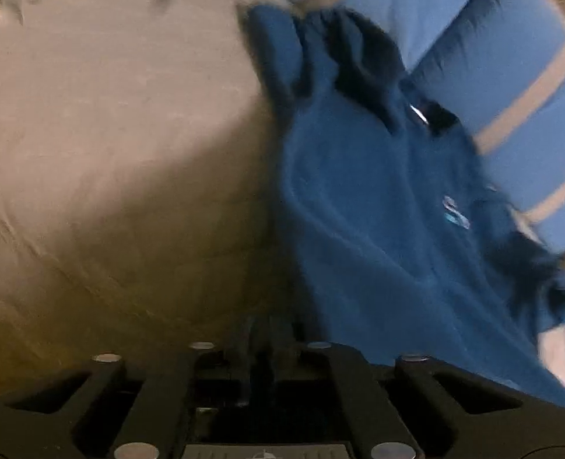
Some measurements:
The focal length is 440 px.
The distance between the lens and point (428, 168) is 65.1 cm.
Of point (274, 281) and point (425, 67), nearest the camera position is point (274, 281).
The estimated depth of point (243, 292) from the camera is 34.3 cm.
